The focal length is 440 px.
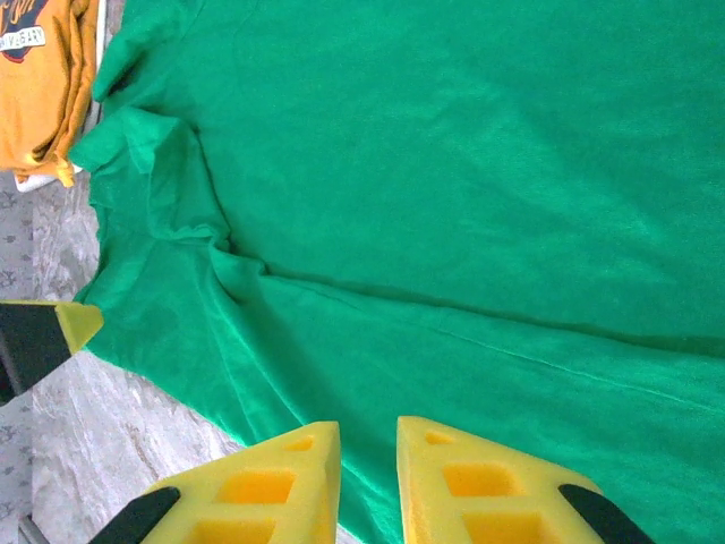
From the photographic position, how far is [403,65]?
215 mm

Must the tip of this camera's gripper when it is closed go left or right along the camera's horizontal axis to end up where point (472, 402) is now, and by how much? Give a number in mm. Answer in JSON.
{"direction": "right", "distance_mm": 47}

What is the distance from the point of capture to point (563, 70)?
169mm

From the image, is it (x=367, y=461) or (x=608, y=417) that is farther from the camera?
(x=367, y=461)

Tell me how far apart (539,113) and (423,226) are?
0.07 m

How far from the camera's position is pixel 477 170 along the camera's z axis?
0.19 metres

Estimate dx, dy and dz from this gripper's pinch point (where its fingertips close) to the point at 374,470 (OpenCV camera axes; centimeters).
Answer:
(0.4, 6.6, 13.1)

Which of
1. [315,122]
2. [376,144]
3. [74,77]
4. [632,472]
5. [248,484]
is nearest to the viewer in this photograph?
[248,484]

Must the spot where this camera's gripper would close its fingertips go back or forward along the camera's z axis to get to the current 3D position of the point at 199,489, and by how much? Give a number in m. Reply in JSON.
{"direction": "back", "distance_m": 0.029}

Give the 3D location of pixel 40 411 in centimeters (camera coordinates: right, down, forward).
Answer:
(-43.9, 18.9, 59.4)

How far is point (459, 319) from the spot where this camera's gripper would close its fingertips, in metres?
0.11

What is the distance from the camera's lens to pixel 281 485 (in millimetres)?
72

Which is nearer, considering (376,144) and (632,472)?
(632,472)

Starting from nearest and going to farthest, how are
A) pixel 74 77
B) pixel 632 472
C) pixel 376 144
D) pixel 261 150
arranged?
pixel 632 472
pixel 376 144
pixel 261 150
pixel 74 77

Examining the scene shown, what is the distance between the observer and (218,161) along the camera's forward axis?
31.5 centimetres

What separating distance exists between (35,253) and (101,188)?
25.7 cm

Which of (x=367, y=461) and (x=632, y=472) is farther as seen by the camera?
(x=367, y=461)

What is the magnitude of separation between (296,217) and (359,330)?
8.0 centimetres

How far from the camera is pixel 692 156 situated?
0.14m

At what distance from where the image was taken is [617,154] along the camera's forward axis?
0.16 meters

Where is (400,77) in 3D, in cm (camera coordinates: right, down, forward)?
(1.8, -9.6, 21.7)

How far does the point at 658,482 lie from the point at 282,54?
28.3 centimetres

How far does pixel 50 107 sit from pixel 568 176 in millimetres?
496

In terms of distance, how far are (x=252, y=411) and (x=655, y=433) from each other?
0.687ft

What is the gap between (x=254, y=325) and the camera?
0.912 ft

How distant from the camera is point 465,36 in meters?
0.20

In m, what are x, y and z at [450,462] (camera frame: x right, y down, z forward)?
(0.014, 0.031, 0.071)
